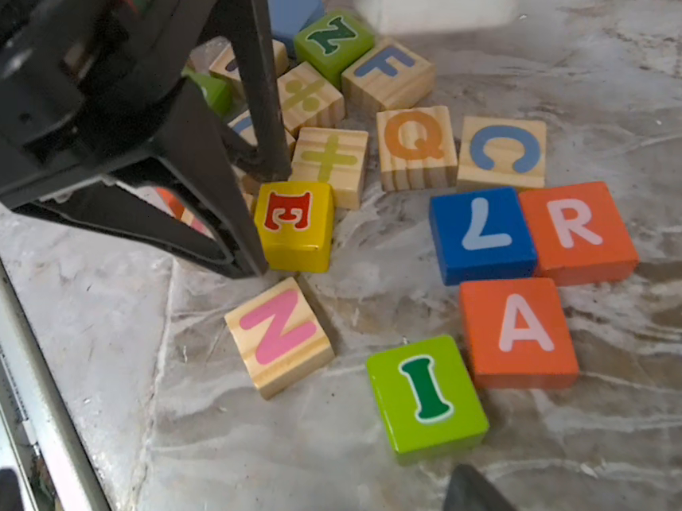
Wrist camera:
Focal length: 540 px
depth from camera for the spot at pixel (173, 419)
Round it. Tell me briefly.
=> Around 0.20 m.
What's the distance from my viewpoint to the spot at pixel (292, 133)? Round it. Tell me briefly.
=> It's about 0.24 m away.
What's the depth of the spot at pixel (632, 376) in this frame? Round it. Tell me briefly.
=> 0.20 m, roughly.
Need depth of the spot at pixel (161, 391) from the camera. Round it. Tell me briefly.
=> Close to 0.20 m.
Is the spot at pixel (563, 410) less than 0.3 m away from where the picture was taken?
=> Yes.
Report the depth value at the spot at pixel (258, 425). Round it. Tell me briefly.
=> Maybe 0.20 m.
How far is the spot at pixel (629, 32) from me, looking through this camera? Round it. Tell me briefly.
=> 0.26 m, roughly.
